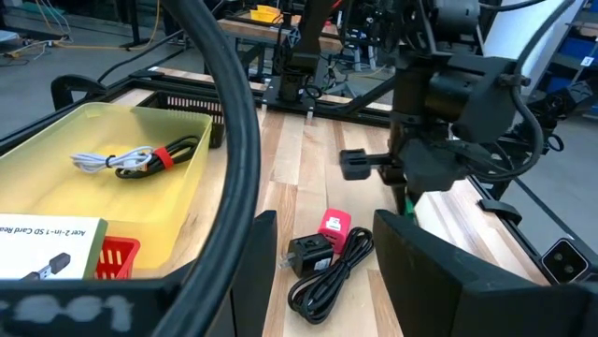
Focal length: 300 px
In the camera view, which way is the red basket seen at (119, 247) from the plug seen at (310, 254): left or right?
left
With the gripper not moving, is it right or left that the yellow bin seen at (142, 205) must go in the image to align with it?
right
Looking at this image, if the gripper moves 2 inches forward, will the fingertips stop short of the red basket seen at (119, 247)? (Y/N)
Y
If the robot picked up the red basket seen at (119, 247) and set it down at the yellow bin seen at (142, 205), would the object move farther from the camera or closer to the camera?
farther
